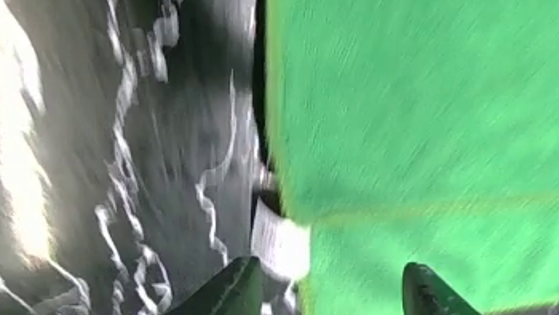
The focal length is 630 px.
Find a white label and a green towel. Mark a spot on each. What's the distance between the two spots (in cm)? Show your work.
White label: pixel (278, 239), depth: about 23.0 cm
Green towel: pixel (558, 23), depth: about 21.9 cm
Offset in the image plane: about 12.6 cm
Depth offset = 23.0 - 21.9 = 1.1 cm
Straight-line distance = sqrt(offset in the image plane^2 + depth offset^2) = sqrt(12.6^2 + 1.1^2) = 12.6 cm
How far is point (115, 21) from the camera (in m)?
0.183
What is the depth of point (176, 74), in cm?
19.6
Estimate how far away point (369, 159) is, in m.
0.220
